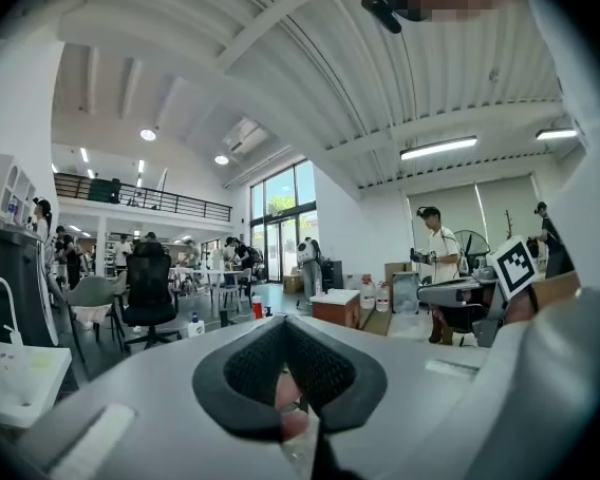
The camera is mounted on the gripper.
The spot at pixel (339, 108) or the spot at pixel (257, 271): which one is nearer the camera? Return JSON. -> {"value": "spot at pixel (339, 108)"}
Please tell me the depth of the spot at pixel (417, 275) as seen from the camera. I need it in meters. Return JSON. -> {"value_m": 2.75}
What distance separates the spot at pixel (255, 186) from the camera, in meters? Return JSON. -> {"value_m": 6.93}
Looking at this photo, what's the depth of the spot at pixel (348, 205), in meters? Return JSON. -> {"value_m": 4.19}
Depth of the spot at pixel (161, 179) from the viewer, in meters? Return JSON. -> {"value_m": 4.74}
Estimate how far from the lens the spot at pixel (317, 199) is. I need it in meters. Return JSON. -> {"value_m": 4.70}
